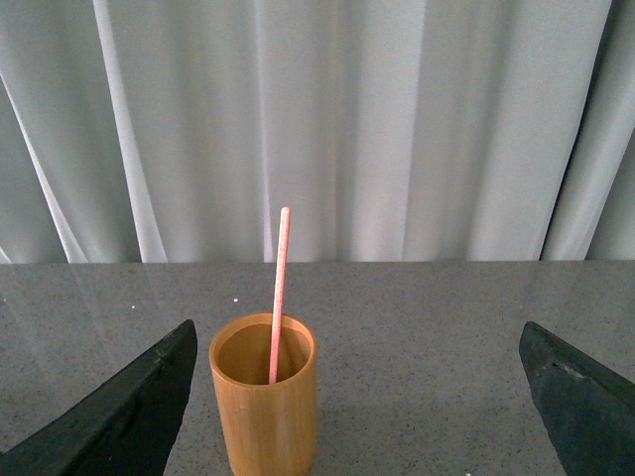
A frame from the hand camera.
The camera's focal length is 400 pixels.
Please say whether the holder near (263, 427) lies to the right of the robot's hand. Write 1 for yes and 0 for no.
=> 0
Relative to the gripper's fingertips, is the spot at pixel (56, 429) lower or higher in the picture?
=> lower
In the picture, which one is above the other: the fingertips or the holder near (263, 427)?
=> the fingertips
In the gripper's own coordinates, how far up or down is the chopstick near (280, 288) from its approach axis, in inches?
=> down 5.0 inches
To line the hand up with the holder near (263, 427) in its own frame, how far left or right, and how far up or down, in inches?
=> left 1.9 inches, then down 7.6 inches
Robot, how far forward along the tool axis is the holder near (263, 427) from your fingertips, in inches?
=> about 4.2 inches
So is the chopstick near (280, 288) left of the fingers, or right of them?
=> left
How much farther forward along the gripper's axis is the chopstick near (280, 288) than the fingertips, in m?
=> about 0.188 meters
